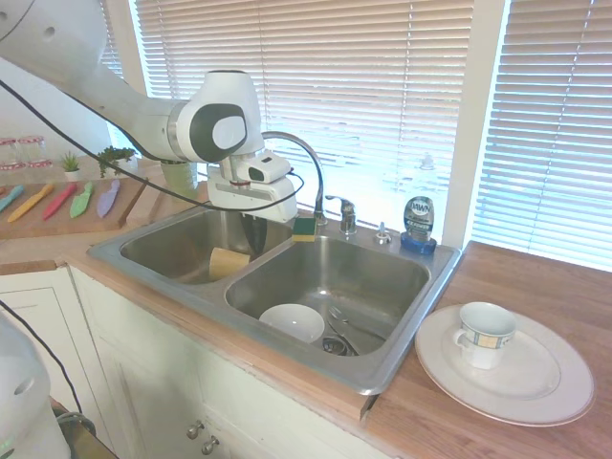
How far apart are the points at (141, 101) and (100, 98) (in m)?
0.072
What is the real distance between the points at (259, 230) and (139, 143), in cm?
26.2
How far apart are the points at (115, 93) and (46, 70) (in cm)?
15.3
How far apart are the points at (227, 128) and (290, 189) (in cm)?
15.7
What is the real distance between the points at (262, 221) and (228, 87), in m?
0.256
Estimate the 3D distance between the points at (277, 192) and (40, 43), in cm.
36.8
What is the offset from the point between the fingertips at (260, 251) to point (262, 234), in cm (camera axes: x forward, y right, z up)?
-3.0, 0.7, 3.6
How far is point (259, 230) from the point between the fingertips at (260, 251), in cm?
6.2
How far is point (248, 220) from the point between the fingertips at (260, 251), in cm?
7.9
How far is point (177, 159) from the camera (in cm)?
58.8
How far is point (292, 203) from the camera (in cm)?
66.6
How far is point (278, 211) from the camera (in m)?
0.664
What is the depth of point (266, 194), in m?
0.668
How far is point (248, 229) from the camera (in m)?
0.752
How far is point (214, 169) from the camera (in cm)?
73.3
